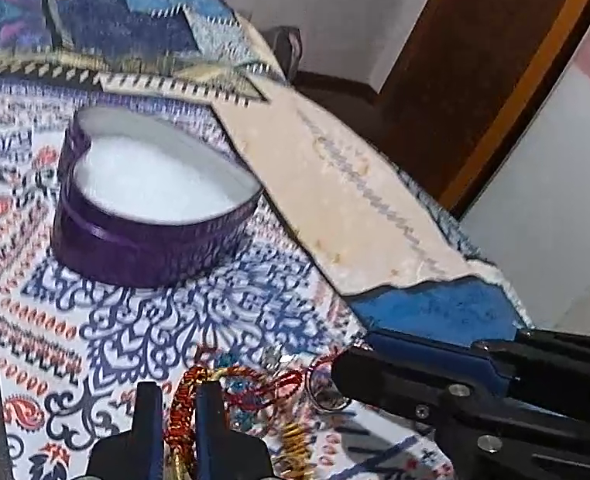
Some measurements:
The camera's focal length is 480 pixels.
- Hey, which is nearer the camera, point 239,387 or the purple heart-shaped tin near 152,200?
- Point 239,387
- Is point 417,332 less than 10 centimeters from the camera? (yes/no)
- No
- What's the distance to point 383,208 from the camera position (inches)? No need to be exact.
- 14 inches
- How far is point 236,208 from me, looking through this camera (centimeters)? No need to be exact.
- 21 centimeters
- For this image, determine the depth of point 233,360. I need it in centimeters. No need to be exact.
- 18 centimeters
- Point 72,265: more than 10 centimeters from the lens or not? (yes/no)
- Yes
